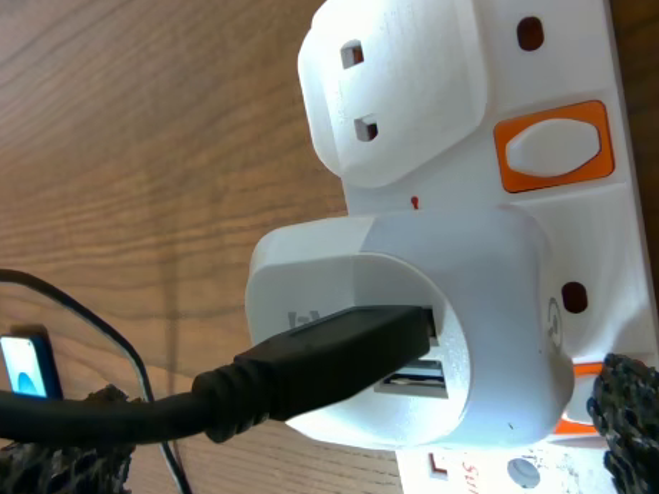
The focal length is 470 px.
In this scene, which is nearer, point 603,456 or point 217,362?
point 603,456

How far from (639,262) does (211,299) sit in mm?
167

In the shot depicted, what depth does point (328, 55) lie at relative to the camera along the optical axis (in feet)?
0.379

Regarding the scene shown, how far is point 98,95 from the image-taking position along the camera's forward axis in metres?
0.236

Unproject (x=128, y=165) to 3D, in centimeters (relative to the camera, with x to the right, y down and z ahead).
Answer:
(-9.9, -4.0, 23.1)

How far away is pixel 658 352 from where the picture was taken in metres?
0.094

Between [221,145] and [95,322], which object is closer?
[221,145]

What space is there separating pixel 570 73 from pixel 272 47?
106 millimetres

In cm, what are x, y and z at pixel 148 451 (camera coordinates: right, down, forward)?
(-10.5, 11.9, 27.3)

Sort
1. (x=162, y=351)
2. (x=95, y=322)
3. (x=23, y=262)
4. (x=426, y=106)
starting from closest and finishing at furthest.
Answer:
1. (x=426, y=106)
2. (x=162, y=351)
3. (x=95, y=322)
4. (x=23, y=262)

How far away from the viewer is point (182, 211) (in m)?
0.211

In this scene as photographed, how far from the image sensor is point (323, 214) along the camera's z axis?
0.163m

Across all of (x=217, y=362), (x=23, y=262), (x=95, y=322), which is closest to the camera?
(x=217, y=362)

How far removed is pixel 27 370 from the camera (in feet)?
1.122

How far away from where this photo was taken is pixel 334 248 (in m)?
0.090

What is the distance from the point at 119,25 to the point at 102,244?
11.4 centimetres

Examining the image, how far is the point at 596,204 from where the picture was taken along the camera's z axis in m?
0.091

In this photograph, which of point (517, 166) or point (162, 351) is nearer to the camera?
point (517, 166)

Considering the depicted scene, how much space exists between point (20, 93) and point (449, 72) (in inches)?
11.52

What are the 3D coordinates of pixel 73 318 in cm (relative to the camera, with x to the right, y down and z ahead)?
(-16.3, 4.6, 30.0)

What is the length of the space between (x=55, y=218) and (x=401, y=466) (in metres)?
0.261

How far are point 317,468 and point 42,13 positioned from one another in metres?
0.274

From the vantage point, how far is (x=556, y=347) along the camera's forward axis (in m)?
0.078
